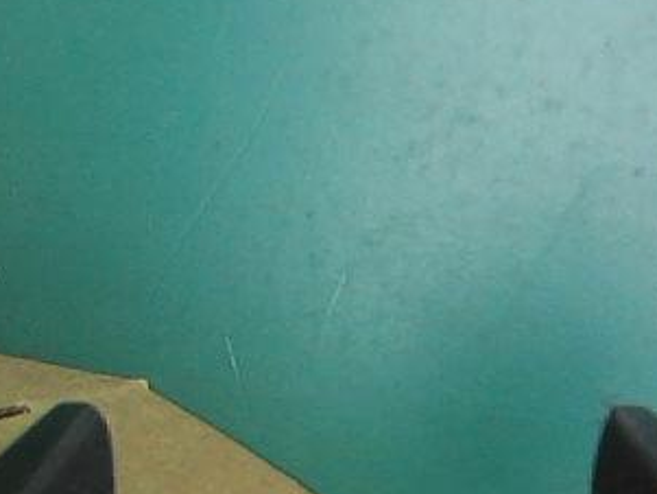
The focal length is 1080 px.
Operator: how far away is the surface at [452, 14] from the camera in this shot
Robot: 27.2 cm
Operator: depth of the surface at [420, 243]
Robot: 27.2 cm
Operator: Give an estimate of the distance between the surface at [297, 381] and the surface at [127, 1].
Robot: 11.2 cm
Operator: depth from camera for the surface at [79, 239]
Robot: 29.1 cm
Operator: What's the camera's distance to the surface at [297, 381]?
Robot: 27.8 cm
Operator: Please tell me the depth of the surface at [640, 291] as seen from the camera.
Robot: 26.0 cm
Operator: Distance of the surface at [127, 1] from the lens?
Robot: 29.1 cm
